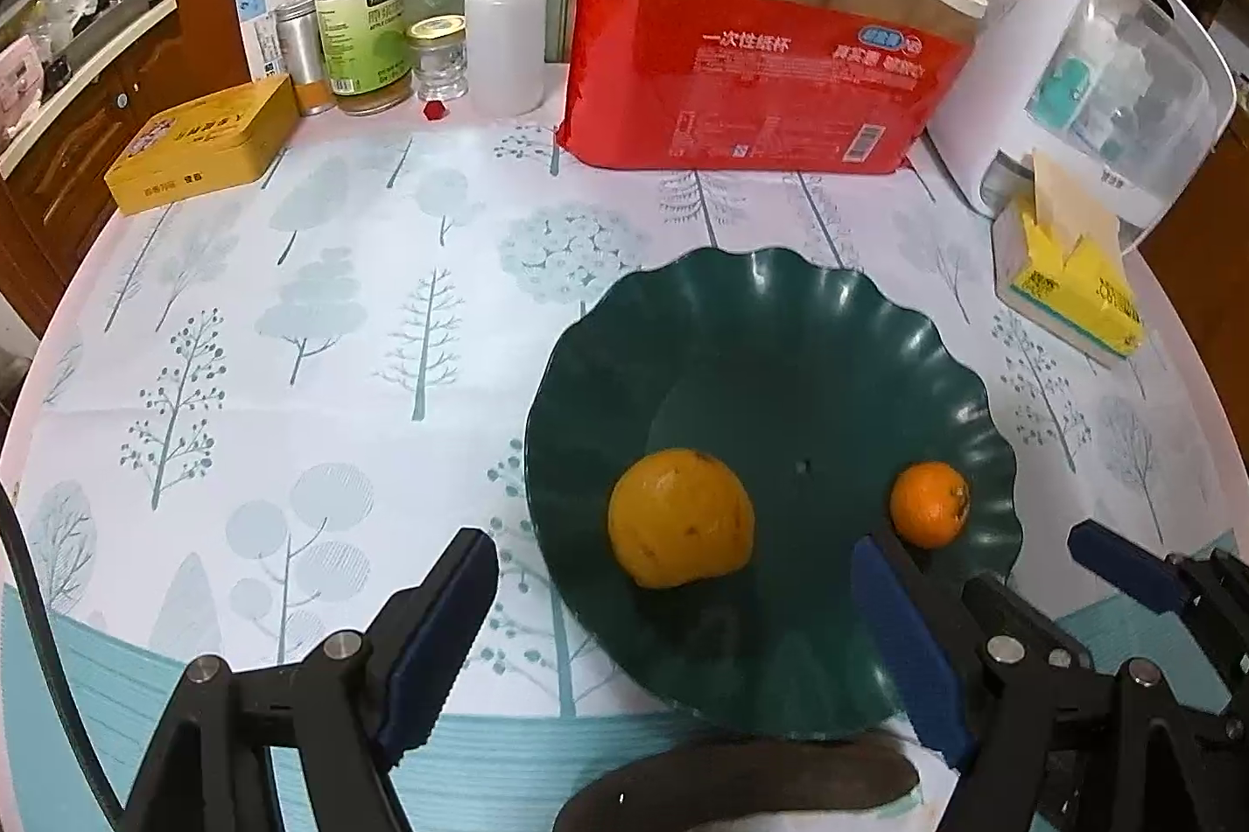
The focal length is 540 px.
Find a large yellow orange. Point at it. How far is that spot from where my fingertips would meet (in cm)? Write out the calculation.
Where the fingertips would meet: pixel (667, 536), depth ≈ 13.1 cm
Large yellow orange: pixel (678, 507), depth ≈ 18.0 cm
Ahead = object depth − fingertip depth = 18.0 − 13.1 = 4.9 cm
Right of the fingertips ≈ 0.4 cm
Down from the fingertips ≈ 0.3 cm
Straight-line distance = √(ahead² + right² + down²) = √(4.9² + 0.4² + 0.3²) = 4.9 cm
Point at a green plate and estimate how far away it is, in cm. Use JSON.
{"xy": [781, 366], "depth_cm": 27.4}
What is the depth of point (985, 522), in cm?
23.2
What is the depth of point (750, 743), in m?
0.165
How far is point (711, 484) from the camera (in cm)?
18.7
